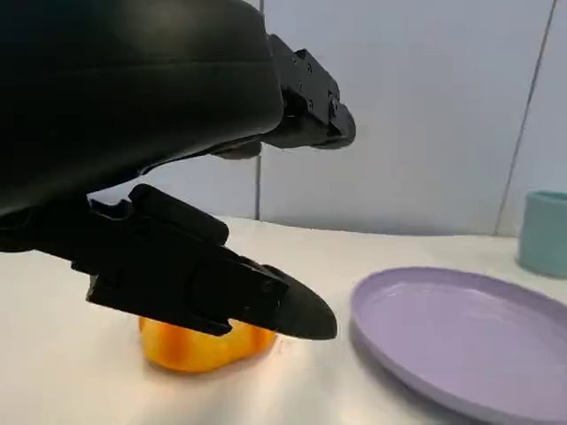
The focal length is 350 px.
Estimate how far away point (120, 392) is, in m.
0.22
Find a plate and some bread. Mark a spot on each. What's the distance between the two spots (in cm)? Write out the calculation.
Plate: pixel (469, 341), depth ~ 28.8 cm
Bread: pixel (203, 344), depth ~ 23.4 cm
Offset across the image ~ 20.9 cm
Depth offset = 28.8 - 23.4 = 5.4 cm
Distance = sqrt(offset across the image**2 + depth offset**2) = sqrt(20.9**2 + 5.4**2) = 21.6 cm
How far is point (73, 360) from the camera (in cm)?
24.6
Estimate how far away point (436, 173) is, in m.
0.55
